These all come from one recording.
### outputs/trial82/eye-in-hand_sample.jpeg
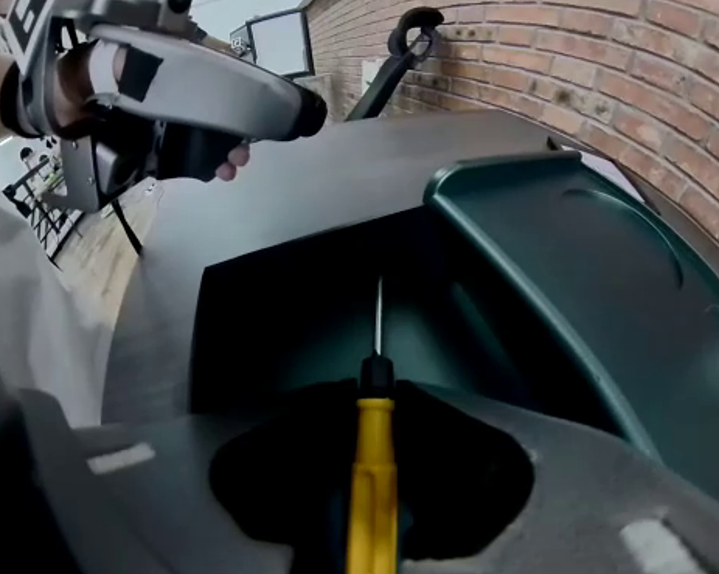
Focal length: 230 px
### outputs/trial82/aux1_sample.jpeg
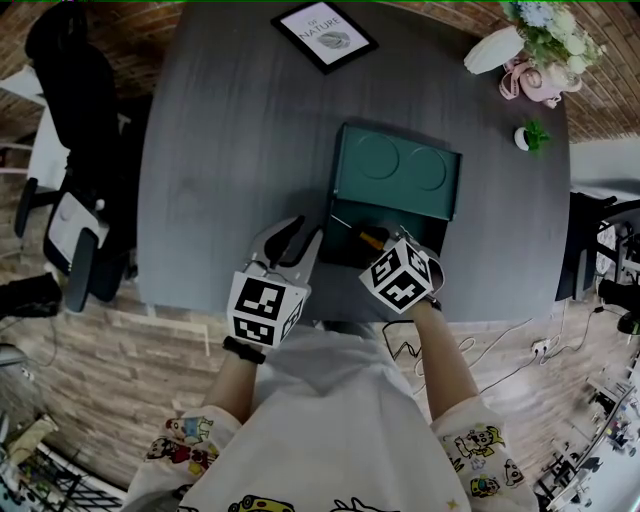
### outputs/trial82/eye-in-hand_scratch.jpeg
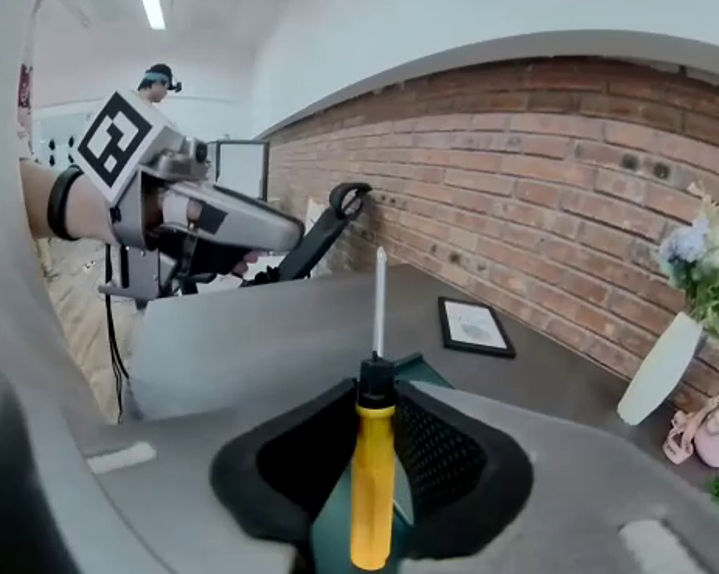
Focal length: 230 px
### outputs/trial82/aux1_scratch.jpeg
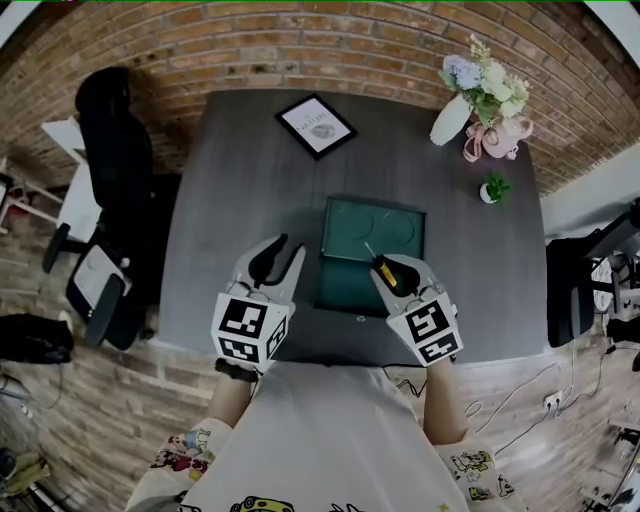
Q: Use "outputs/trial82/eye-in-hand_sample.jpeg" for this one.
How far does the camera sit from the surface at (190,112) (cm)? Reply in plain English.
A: The distance between the lens and the surface at (190,112) is 7.1 centimeters.
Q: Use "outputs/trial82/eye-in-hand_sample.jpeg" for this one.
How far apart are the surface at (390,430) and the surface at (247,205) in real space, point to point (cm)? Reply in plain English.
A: The real-world distance between the surface at (390,430) and the surface at (247,205) is approximately 25.7 centimeters.
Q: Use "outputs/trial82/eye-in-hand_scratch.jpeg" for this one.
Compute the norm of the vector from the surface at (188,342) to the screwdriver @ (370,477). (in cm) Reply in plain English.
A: The real-world distance between the surface at (188,342) and the screwdriver @ (370,477) is approximately 39.6 centimeters.
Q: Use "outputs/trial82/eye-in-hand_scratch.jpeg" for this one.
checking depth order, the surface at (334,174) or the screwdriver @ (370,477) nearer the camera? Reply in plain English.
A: Comparing the surface at (334,174) and the screwdriver @ (370,477), the smaller distance from the camera belongs to the screwdriver @ (370,477).
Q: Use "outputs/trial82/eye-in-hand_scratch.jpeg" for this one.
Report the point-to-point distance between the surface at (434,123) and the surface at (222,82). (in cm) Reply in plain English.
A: The distance of the surface at (434,123) from the surface at (222,82) is about 371.4 centimeters.
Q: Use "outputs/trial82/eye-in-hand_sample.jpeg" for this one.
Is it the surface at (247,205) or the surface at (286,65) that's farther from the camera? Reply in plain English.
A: Of the two, the surface at (247,205) and the surface at (286,65), the farther is the surface at (286,65).
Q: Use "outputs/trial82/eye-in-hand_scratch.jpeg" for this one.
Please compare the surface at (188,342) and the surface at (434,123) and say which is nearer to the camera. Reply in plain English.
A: Of the two, the surface at (188,342) and the surface at (434,123), the one nearest the camera is the surface at (188,342).
